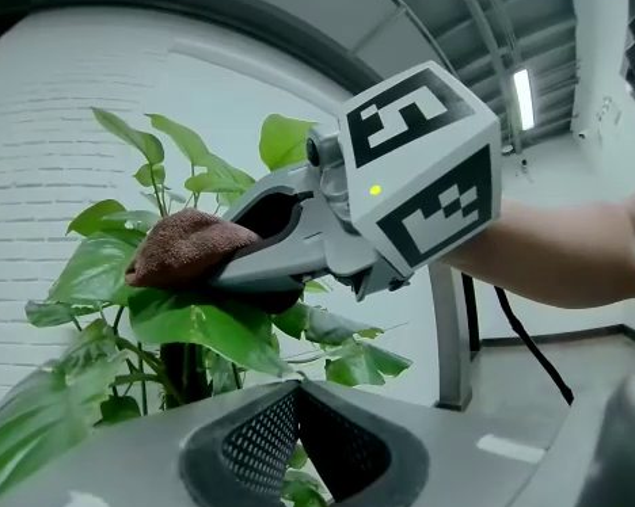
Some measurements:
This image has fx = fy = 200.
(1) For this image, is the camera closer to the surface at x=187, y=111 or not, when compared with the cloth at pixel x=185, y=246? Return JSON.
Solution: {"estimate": false}
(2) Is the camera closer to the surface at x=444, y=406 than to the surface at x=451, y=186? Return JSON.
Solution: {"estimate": false}
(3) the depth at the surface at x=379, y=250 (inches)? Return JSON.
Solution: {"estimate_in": 4}
